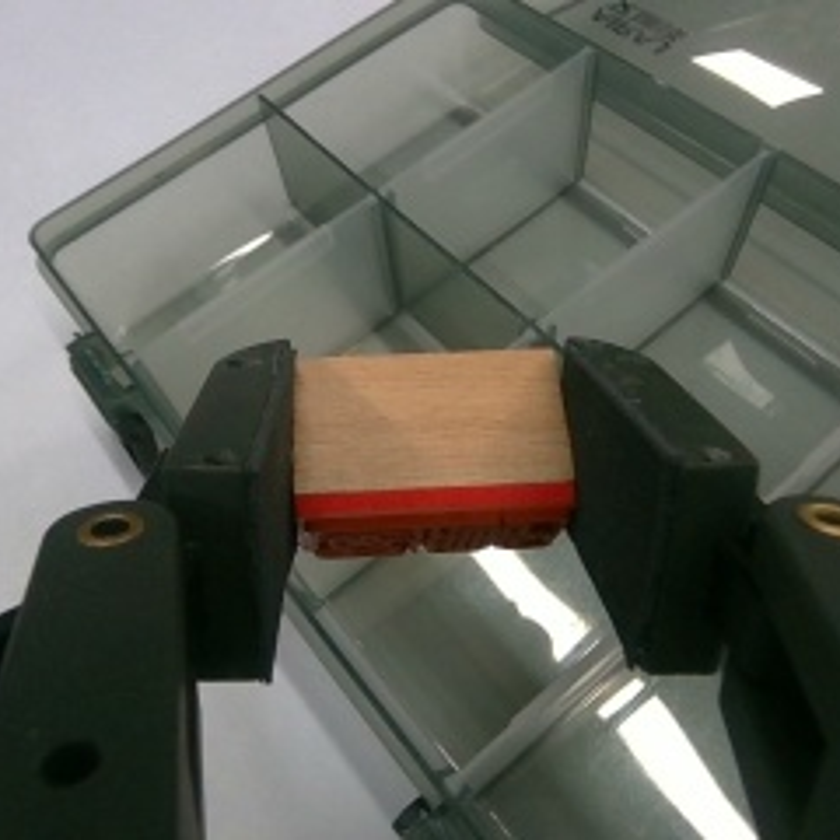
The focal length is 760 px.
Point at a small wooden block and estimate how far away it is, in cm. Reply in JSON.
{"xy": [432, 470], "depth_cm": 9.6}
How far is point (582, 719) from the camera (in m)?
0.145
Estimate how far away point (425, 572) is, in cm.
16.4
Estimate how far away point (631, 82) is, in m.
0.171
